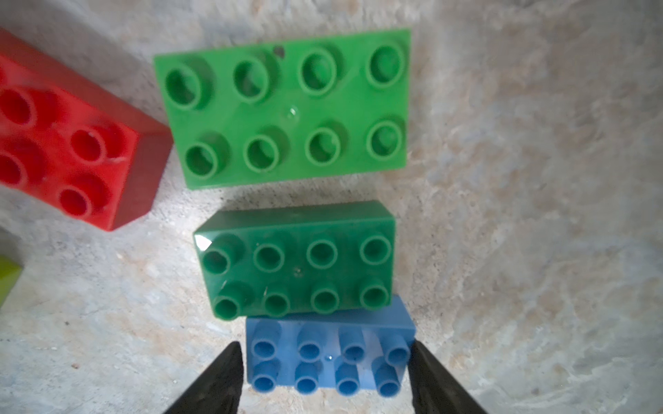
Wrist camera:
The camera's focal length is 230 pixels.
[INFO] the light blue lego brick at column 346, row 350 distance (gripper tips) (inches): 0.7
